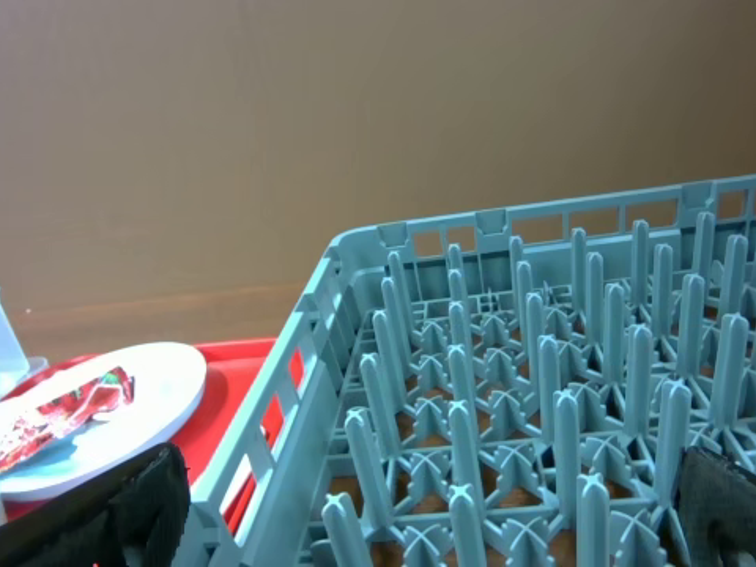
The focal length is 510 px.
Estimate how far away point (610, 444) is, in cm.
29.4
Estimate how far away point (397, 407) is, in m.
0.377
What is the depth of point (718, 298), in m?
0.448
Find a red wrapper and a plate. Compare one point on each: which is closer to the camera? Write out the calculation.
Red wrapper: pixel (49, 422), depth ~ 39.4 cm
Plate: pixel (164, 364), depth ~ 46.6 cm
Compare the depths: 39.4 < 46.6
Closer to the camera: red wrapper
